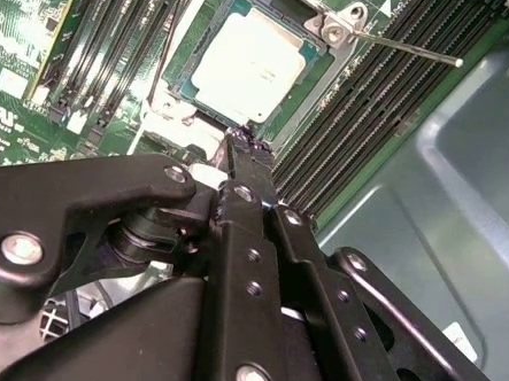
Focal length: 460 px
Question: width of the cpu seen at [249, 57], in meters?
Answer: 0.043 m

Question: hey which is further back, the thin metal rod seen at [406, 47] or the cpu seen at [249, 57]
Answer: The cpu

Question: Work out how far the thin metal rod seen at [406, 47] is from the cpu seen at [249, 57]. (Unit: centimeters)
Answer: 6.9 cm

